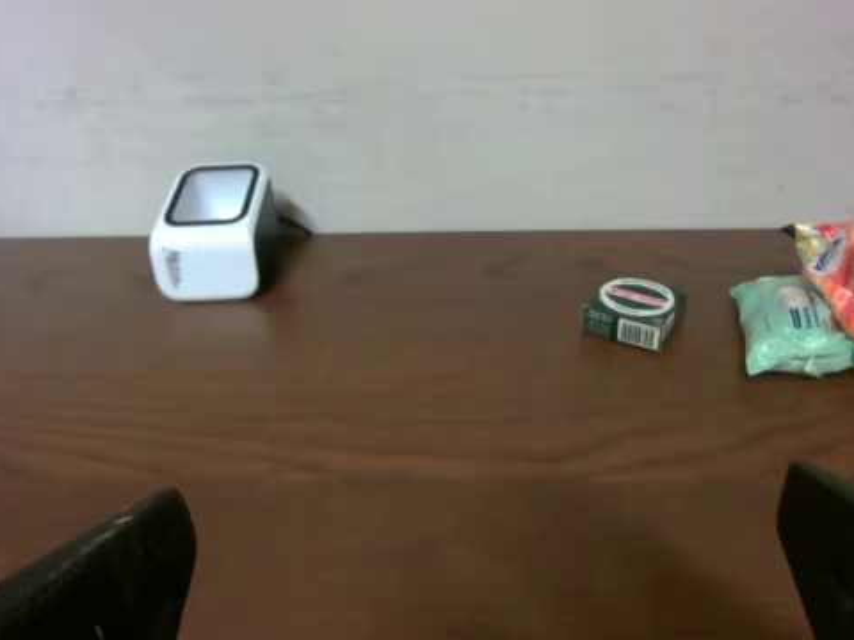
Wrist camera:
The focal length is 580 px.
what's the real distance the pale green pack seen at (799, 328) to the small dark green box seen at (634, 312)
approximately 10.9 centimetres
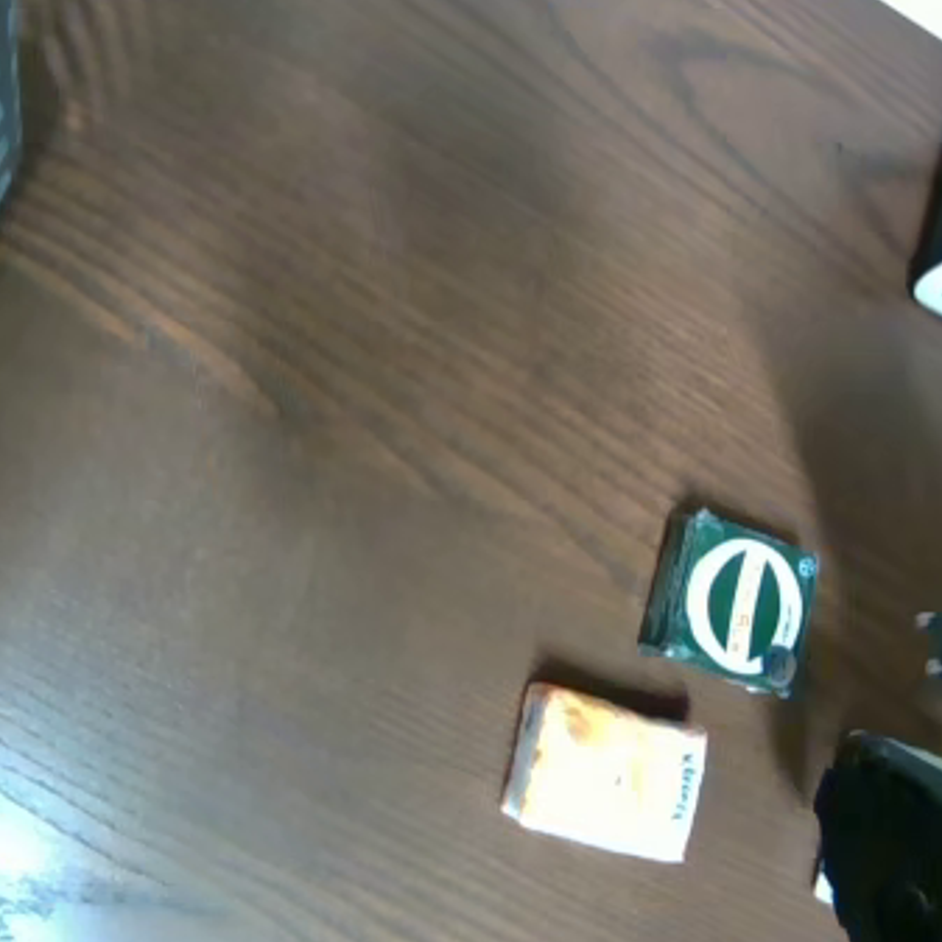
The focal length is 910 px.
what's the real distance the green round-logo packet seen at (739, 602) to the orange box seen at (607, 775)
approximately 9.4 centimetres
